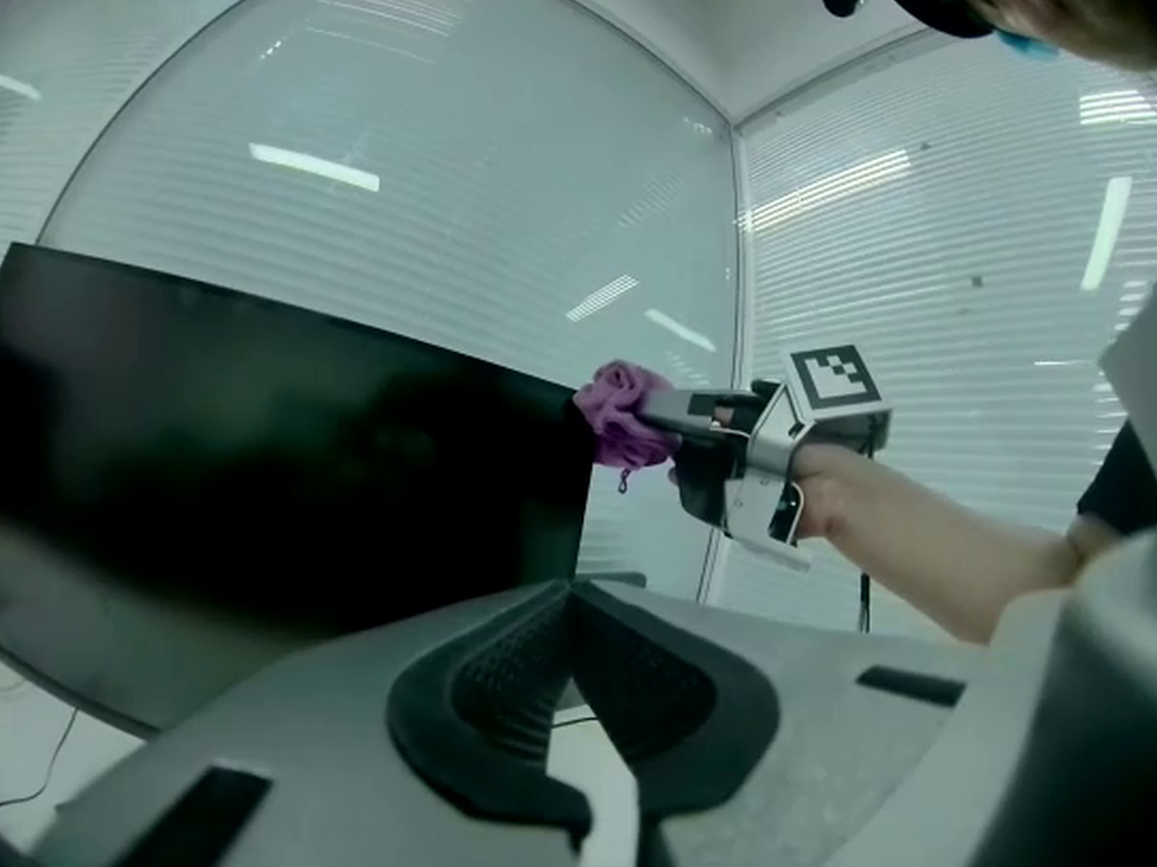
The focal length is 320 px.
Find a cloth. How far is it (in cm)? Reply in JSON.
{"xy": [621, 414], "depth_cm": 26.5}
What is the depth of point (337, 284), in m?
0.310
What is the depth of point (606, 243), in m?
0.514
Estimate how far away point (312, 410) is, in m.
0.176
